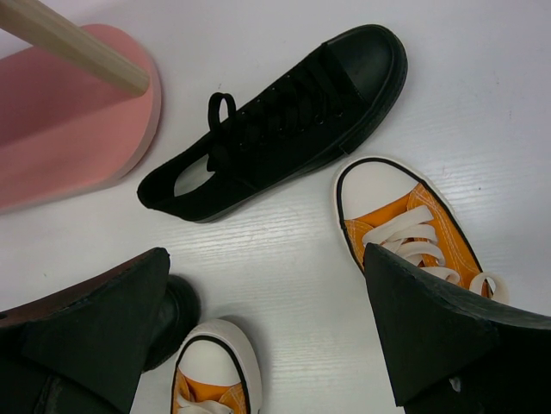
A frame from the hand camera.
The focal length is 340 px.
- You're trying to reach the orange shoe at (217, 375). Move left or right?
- left
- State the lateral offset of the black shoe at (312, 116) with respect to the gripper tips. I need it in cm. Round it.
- 3 cm to the right
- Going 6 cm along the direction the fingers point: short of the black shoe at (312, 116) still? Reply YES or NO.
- YES
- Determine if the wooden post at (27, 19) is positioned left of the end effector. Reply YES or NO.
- YES
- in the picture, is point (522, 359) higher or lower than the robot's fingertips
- lower
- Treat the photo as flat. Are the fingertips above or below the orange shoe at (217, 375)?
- above
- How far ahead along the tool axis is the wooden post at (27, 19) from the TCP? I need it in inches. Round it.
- 6 in
